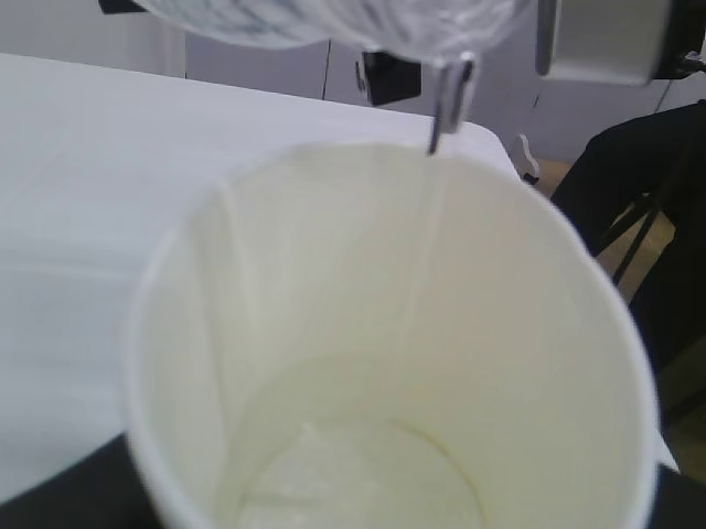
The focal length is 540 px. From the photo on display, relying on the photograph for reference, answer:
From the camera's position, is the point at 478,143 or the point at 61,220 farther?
the point at 478,143

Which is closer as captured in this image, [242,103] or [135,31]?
[242,103]

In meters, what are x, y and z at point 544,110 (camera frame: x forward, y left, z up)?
(1.844, -0.646, 0.459)

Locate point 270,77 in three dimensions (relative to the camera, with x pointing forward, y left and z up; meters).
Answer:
(1.528, 0.231, 0.474)

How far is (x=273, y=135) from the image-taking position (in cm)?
41.7

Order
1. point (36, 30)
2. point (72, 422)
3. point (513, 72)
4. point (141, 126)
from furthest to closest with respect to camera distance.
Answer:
point (513, 72) > point (36, 30) > point (141, 126) > point (72, 422)

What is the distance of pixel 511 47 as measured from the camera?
167.2cm

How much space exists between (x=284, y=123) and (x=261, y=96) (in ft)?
0.18

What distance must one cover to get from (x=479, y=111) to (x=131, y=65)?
3.595ft

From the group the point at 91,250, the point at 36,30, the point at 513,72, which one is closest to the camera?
the point at 91,250

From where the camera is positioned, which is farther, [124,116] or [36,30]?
[36,30]

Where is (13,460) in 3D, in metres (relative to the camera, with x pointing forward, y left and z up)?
(0.183, 0.113, -0.072)

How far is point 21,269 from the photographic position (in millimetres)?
257

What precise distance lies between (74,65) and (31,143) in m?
0.14

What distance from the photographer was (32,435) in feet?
0.63

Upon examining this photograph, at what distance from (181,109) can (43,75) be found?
0.12 m

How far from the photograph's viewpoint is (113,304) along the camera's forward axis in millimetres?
248

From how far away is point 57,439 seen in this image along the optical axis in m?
0.19

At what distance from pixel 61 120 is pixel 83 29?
66.9 cm

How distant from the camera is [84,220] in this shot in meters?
0.29

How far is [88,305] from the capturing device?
9.63 inches

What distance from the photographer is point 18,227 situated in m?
0.28

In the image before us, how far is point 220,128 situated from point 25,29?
1.836ft
